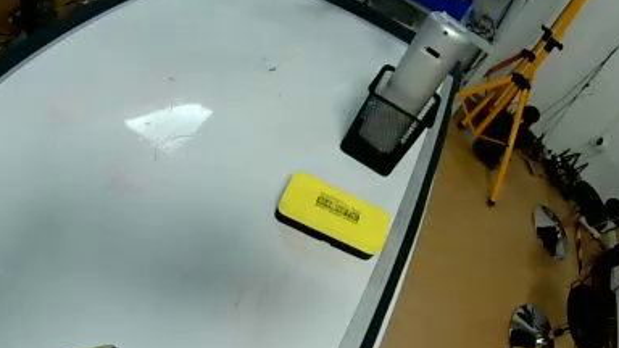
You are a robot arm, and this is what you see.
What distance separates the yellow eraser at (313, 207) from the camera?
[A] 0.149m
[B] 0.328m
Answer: B
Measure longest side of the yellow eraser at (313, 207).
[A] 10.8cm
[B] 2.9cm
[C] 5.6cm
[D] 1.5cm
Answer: A
